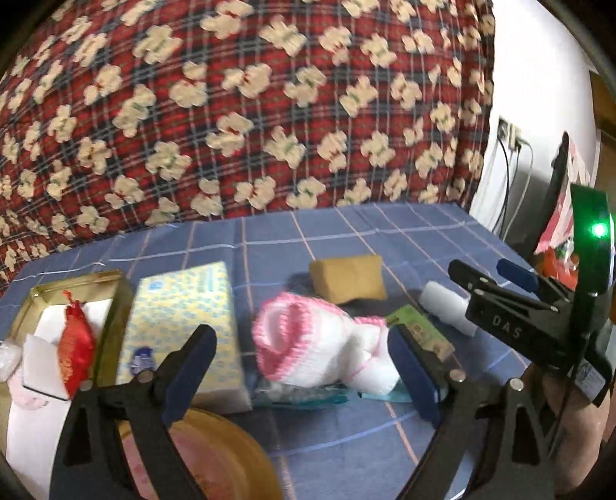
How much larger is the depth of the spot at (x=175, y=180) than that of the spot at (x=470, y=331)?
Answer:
About 5.7 inches.
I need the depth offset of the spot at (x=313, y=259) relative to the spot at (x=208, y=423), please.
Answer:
About 8.7 inches.
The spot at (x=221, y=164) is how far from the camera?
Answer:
About 14.0 inches.
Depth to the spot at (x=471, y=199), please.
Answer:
About 21.1 inches.
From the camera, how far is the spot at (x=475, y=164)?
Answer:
About 18.3 inches.
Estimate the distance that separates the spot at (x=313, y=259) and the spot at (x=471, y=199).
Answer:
About 20.8 inches.
